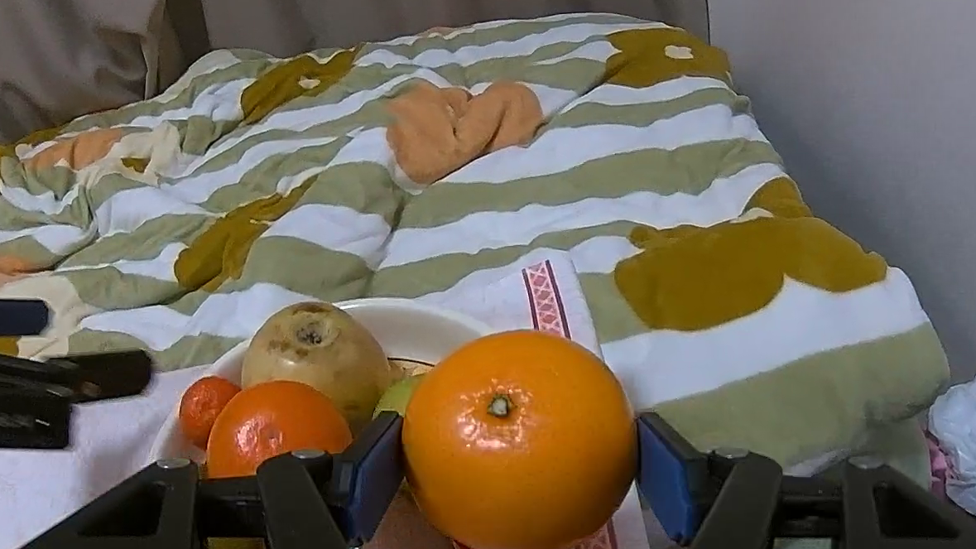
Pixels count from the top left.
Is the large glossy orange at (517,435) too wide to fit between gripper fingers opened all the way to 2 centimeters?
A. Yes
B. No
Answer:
A
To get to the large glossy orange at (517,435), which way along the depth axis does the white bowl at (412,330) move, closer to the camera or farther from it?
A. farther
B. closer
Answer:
B
